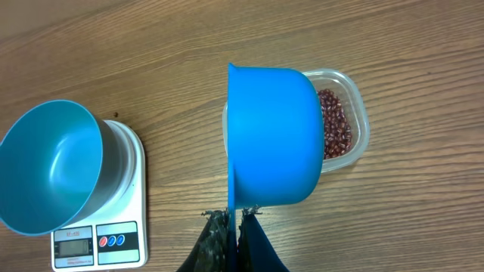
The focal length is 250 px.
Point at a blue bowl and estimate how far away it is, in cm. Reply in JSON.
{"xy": [61, 162], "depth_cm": 36.7}
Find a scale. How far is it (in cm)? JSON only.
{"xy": [101, 242], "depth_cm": 34.8}
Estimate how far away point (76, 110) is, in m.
0.332
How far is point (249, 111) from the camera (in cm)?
9.1
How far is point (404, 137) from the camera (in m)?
0.313
